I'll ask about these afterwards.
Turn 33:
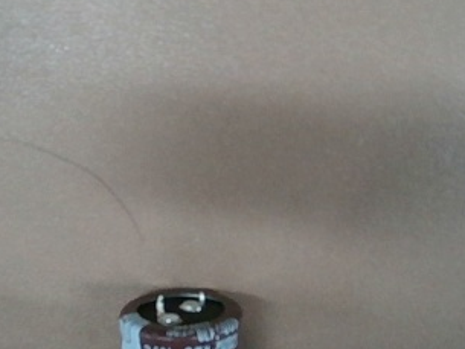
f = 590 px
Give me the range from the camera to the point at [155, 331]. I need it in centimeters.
13.3

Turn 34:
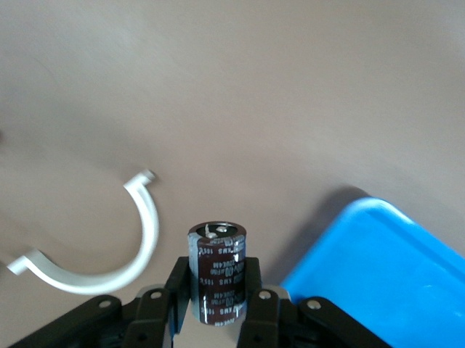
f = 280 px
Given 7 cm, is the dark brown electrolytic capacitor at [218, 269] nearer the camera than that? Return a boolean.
false

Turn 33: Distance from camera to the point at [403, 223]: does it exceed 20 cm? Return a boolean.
false

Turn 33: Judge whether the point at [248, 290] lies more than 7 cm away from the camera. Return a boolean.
true

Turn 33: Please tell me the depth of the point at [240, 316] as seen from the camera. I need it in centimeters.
14.5

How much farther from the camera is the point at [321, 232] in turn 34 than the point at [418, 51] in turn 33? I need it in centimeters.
20.1

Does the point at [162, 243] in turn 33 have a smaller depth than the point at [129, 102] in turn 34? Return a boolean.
true

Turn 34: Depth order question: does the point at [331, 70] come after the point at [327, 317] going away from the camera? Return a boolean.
true

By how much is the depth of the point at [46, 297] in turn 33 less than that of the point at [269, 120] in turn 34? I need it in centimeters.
15.9

